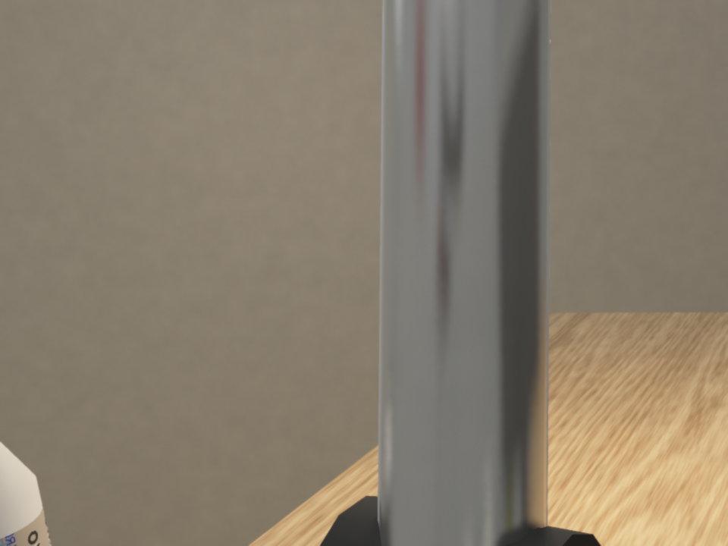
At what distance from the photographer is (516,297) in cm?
33.6

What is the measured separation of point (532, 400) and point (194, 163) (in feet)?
7.06

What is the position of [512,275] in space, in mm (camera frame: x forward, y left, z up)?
(336, -57, -1)

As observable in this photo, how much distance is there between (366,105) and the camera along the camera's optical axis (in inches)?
96.11

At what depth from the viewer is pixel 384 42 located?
0.37m

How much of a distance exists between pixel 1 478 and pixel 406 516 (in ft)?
0.93

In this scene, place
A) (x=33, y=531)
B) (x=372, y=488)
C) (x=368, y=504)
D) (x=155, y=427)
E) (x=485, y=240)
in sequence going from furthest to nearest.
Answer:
(x=155, y=427), (x=372, y=488), (x=33, y=531), (x=368, y=504), (x=485, y=240)

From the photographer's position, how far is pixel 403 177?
345 mm

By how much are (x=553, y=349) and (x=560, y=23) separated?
145.3 centimetres

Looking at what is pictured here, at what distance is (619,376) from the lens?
1.16 meters

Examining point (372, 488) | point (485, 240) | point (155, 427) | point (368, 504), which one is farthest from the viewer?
point (155, 427)

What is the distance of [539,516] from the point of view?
1.132 feet

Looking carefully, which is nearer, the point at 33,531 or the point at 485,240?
the point at 485,240

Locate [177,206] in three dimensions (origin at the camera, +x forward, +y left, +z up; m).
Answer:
(2.409, 0.512, 0.182)

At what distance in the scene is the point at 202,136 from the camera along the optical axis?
7.838 feet

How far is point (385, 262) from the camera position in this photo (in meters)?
0.35

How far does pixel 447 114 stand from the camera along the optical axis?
0.34 metres

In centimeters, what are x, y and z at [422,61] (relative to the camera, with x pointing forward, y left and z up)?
(34.1, -2.3, 8.2)

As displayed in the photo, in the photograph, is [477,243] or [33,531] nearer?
[477,243]

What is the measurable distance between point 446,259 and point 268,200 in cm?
213.8

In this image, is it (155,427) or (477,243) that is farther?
(155,427)

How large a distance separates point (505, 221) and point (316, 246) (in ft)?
7.07

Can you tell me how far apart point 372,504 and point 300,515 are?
20.44 inches
